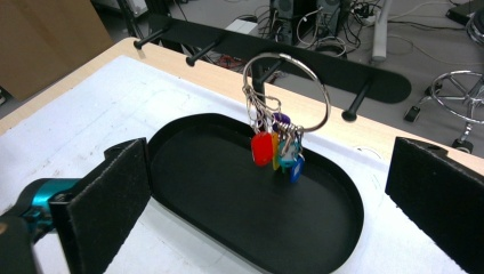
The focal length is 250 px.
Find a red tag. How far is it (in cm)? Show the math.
Pixel: (260, 143)
Edge pixels: (251, 148), (272, 148)
Apparent size = 272 - 251 = 21 px
Actual size ≈ 2.2 cm
Distance = focal length * actual size / apparent size = 250 * 2.2 / 21 = 26.2 cm
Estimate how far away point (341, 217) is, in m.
0.295
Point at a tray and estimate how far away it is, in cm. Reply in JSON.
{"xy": [287, 224], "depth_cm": 29.7}
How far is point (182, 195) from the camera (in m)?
0.335
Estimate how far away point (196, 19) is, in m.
1.989
